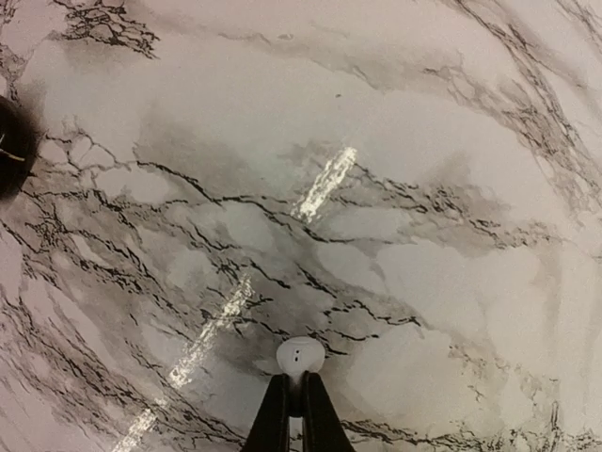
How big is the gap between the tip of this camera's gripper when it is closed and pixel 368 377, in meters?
0.033

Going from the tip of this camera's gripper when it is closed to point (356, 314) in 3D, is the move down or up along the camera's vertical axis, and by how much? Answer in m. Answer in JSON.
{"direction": "up", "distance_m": 0.019}

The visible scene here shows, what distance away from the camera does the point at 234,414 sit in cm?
10.8

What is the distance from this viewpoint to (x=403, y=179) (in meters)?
0.115

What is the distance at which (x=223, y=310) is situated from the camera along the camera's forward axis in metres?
0.111

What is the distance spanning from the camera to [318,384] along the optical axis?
8.3 cm

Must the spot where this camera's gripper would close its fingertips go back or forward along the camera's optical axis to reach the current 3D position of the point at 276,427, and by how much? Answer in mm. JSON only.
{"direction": "back", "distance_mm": 29}

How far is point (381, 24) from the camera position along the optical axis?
0.390ft

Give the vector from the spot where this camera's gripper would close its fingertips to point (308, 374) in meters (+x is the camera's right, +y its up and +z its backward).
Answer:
(0.004, 0.007, 0.004)

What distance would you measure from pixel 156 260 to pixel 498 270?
0.134 metres

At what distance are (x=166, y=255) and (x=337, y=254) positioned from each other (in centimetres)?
6.1

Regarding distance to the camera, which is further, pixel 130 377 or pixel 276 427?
pixel 130 377

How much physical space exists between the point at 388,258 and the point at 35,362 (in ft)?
0.527

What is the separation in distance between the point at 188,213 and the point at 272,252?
0.033 m

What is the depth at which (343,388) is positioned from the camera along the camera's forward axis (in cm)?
11.0

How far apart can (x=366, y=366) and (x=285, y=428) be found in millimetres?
52

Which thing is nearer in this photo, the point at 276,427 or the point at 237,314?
the point at 276,427

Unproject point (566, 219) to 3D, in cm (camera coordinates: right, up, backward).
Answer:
(13.1, 0.2, -11.7)

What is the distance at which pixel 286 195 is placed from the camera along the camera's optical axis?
0.113 metres

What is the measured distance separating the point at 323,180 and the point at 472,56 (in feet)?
0.311

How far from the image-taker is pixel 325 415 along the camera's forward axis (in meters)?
0.069

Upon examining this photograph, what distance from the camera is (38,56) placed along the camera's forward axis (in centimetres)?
11.4

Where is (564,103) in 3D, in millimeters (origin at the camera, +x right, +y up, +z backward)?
(143, 63, -121)

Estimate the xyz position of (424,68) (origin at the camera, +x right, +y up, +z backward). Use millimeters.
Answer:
(55, 65, -118)
